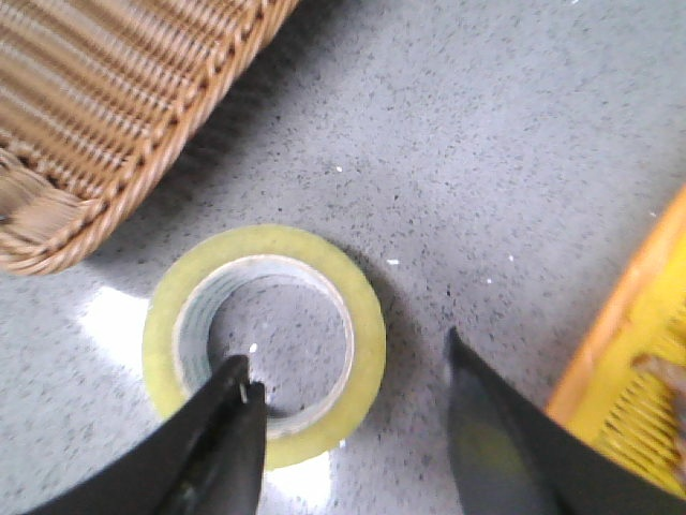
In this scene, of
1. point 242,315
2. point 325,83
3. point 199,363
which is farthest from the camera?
point 325,83

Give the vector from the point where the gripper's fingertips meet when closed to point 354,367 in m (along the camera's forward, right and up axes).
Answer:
(0.119, 0.003, -0.023)

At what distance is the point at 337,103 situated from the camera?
30.9 centimetres

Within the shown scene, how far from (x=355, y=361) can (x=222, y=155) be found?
0.471 feet

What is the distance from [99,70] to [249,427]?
270 mm

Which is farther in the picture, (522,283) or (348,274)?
(522,283)

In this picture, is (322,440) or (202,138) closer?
(322,440)

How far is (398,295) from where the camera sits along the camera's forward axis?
0.29 meters

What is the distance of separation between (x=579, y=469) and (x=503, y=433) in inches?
0.48

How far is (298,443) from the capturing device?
0.23m

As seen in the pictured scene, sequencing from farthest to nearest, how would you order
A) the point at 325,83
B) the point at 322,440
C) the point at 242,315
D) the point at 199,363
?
the point at 325,83
the point at 242,315
the point at 199,363
the point at 322,440

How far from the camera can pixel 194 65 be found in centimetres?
29.7

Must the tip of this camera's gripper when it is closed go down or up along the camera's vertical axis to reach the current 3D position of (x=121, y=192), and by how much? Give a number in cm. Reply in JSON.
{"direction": "up", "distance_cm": 5.5}

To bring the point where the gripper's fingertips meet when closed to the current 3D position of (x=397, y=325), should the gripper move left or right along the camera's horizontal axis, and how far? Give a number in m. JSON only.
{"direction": "right", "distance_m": 0.028}

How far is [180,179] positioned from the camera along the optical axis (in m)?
0.30

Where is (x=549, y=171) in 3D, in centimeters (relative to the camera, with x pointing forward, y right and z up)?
(30.1, 11.9, 4.2)

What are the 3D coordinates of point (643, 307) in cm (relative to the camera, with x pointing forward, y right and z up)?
(23.7, 13.5, -2.8)

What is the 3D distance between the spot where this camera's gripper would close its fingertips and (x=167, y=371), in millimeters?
146

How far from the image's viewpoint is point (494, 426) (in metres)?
0.08

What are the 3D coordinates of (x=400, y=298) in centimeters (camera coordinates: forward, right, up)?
(28.9, 3.3, -2.9)

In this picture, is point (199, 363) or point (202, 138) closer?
point (199, 363)

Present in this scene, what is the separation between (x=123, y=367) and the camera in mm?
282

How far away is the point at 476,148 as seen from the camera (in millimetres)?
304

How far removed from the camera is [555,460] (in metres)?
0.07

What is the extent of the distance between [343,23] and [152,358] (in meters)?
0.22

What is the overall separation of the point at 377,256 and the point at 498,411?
8.24 inches

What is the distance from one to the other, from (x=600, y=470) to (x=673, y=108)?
307 mm
